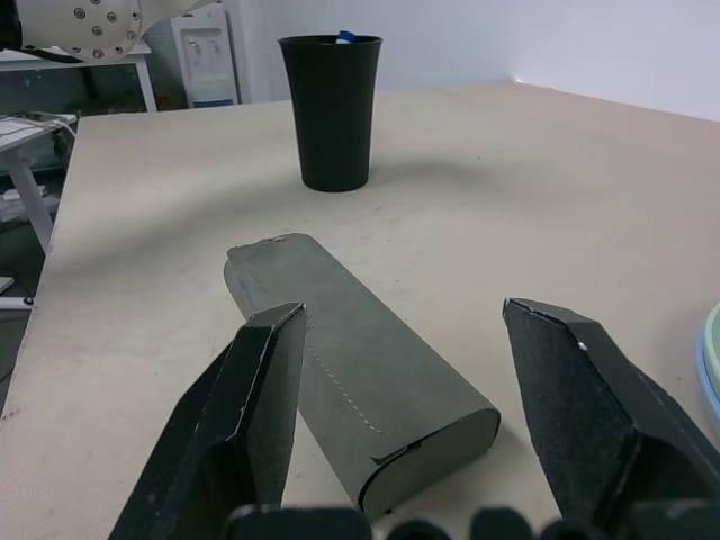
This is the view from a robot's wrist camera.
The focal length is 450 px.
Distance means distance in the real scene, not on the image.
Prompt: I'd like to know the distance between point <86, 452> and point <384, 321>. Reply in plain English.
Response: The distance is about 0.125 meters.

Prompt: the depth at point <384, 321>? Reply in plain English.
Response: Roughly 0.185 meters from the viewpoint.

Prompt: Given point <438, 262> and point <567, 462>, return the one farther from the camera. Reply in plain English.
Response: My answer is point <438, 262>.

